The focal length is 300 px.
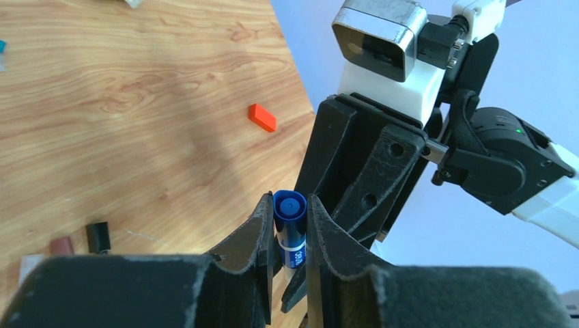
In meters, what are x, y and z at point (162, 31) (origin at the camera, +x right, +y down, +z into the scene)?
(-0.156, -0.160, 0.345)

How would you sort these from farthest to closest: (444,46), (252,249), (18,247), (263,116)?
1. (263,116)
2. (18,247)
3. (444,46)
4. (252,249)

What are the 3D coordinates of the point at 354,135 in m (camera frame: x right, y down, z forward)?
(0.037, -0.019, 0.181)

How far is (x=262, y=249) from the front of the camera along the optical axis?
8.4cm

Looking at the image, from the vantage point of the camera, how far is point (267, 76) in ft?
1.694

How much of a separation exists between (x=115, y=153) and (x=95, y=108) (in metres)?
0.043

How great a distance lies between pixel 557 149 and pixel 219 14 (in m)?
0.441

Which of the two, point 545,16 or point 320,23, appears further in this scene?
point 320,23

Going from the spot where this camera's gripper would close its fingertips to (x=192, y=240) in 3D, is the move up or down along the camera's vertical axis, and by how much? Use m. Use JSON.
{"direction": "down", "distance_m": 0.062}

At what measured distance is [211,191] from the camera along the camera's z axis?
35.1cm

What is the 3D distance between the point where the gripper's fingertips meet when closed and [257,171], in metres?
0.286

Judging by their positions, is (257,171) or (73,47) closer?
(73,47)

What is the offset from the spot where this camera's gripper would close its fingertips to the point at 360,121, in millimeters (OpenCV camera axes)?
(41, -44, 28)

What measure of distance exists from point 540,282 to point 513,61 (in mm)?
624

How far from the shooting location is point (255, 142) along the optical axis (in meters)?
0.442

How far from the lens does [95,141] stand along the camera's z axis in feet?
0.837

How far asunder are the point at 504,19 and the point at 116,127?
60.6 centimetres

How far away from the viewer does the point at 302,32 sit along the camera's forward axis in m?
0.642

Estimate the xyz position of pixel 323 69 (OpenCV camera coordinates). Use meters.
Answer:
(0.064, -0.214, 0.650)

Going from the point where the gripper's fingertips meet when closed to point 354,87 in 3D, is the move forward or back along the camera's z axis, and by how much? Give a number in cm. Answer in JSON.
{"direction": "forward", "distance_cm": 3.6}

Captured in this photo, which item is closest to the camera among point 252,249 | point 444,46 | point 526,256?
point 252,249

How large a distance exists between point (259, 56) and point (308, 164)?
379 millimetres

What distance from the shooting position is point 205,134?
1.193ft

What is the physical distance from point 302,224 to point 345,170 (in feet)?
0.229

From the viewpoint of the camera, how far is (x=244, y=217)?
387 mm

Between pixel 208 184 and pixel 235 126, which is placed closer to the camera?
pixel 208 184

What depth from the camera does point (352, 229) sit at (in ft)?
0.567
